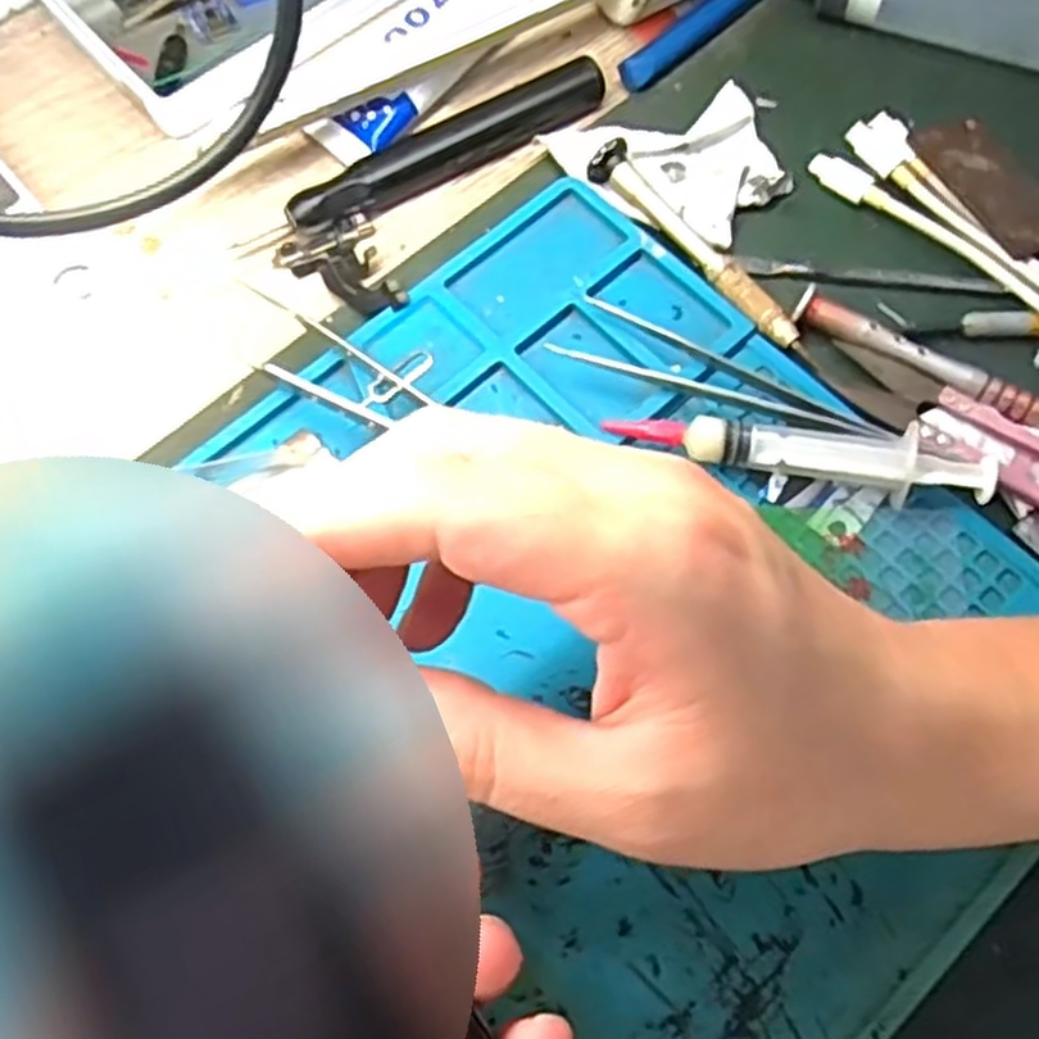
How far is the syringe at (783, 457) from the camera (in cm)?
28.4
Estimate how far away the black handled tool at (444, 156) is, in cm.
33.6
